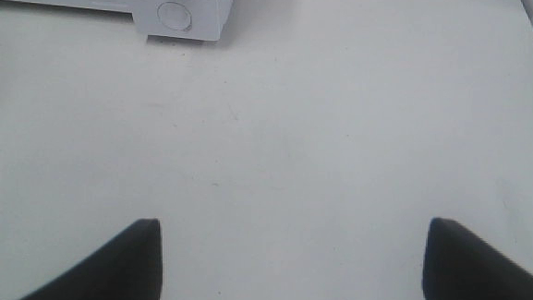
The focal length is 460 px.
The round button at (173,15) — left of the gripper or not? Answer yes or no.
yes

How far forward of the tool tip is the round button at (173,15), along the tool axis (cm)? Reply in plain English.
About 40.6 cm, forward only.

